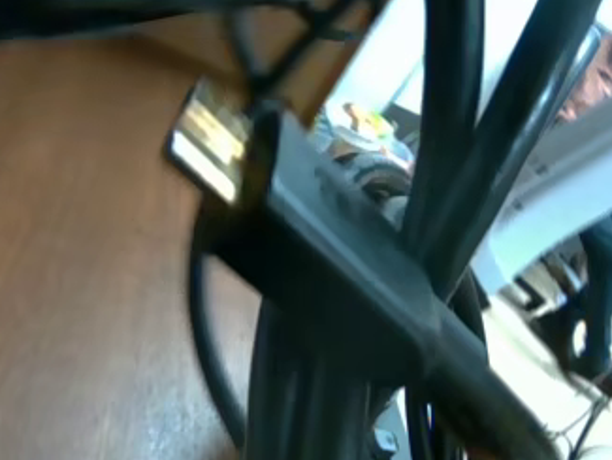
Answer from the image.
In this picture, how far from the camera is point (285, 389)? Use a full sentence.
Along the camera's viewing axis, point (285, 389) is 7.1 cm out.
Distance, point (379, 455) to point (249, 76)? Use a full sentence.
The vector from point (379, 455) to point (249, 76) has a length of 61.1 cm.
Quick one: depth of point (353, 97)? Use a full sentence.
The estimated depth of point (353, 97) from the camera is 267.8 cm.
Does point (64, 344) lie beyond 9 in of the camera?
Yes.
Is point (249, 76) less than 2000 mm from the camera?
Yes.
